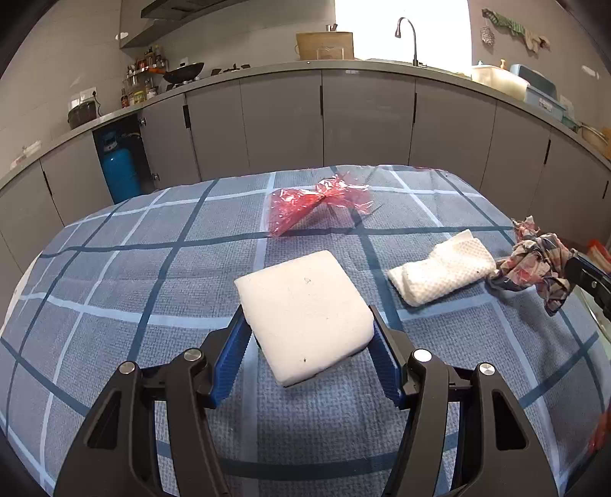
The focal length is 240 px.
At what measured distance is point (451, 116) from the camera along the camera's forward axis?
80.2 cm

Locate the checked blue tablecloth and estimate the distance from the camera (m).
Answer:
(115, 306), 0.175 m

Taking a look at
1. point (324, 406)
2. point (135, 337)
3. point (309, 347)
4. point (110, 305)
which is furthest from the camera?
point (110, 305)

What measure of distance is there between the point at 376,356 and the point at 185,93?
1.54 m

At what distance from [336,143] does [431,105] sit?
51.5cm

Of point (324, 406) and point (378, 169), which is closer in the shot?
point (324, 406)

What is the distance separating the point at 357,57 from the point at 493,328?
165.3 cm

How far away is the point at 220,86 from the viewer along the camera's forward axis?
0.98 m

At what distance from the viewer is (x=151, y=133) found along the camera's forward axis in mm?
1229

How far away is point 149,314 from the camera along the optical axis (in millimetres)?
171

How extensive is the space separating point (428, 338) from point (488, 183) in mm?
1244

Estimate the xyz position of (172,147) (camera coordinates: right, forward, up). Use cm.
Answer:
(-89.4, 127.8, 69.0)

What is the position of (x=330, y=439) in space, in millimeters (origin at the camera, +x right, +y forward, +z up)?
(14, 101, -106)

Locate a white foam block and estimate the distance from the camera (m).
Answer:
(304, 315), 0.101 m

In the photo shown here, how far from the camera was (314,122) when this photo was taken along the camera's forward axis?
40.25 inches

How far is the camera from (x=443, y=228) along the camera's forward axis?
0.830ft

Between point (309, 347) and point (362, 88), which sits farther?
point (362, 88)

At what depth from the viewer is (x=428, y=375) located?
0.206 ft

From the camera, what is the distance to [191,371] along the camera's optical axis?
0.07 metres
